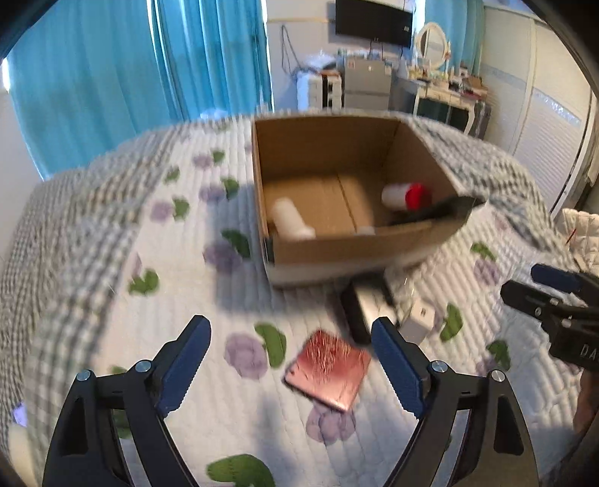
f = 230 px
Q: What depth does the camera see the surface at <308, 68> at? Tell me briefly.
A: Looks like 148.4 centimeters.
Q: What depth does the camera see the surface at <471, 354> at? Tell me briefly.
A: Looks like 19.4 centimeters.
Q: What depth does the camera see the surface at <244, 449> at? Tell me briefly.
A: Looks like 11.0 centimeters.
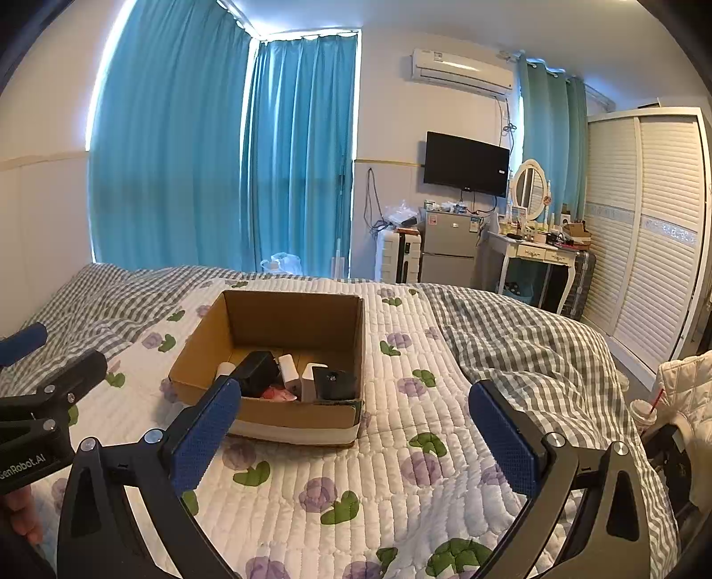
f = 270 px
Q: What depth does the camera see the surface at <346, 482> at? Tell me briefly.
A: Looks like 25.7 centimeters.
Q: What depth does the camera see the surface at <341, 460> at? Tell me briefly.
A: Looks like 28.9 centimeters.
Q: What depth does the camera see the surface at <342, 197> at? Tell me briefly.
A: Looks like 220.2 centimeters.
